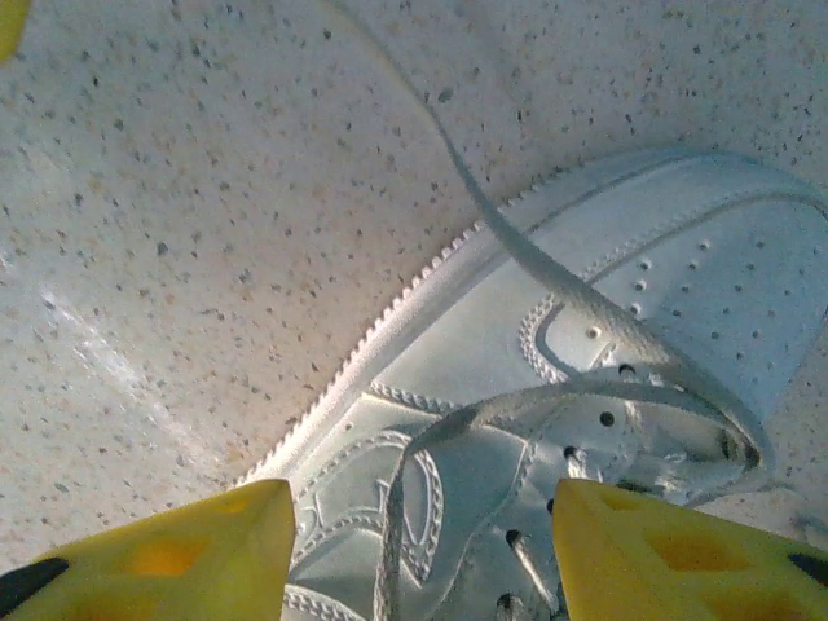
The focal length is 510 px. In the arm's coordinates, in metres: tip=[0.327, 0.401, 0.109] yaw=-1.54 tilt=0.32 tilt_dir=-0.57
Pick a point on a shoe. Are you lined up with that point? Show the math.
Shoe: at (493, 387)
Spot straight below the gripper: (392, 414)
Offset right in the picture ≈ 0.026 m
Offset up in the picture ≈ 0.007 m
Picture right, in the arm's axes = (cos(yaw), sin(yaw)) = (cos(-1.54), sin(-1.54)) = (0.031, -1.000)
Picture up, in the arm's axes = (-sin(yaw), cos(yaw)) = (1.000, 0.031)
Move = offset right · picture right + offset up · picture up = 0.026 · (0.031, -1.000) + 0.007 · (1.000, 0.031) = (0.008, -0.026) m
Target = tip + move = (0.327, 0.401) + (0.008, -0.026) = (0.335, 0.375) m
Length of the move = √(0.008² + (-0.026)²) = 0.027 m
Lined up (within 0.02 m)? 0.027 ≥ 0.02, so no
